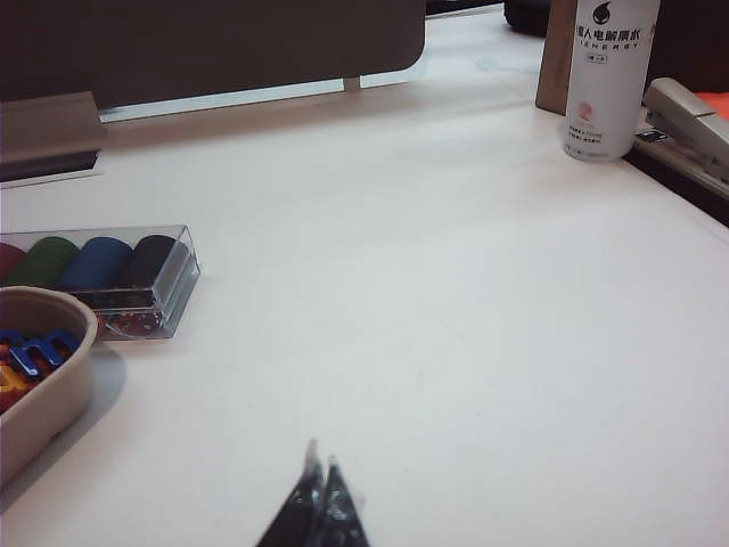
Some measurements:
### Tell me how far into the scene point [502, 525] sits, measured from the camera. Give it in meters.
0.239 m

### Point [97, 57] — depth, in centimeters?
61.3 cm

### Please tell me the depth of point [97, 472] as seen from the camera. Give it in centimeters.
27.2 cm

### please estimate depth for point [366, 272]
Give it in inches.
15.5 in

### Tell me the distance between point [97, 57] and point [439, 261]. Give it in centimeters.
49.5 cm

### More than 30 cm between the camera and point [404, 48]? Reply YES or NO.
YES

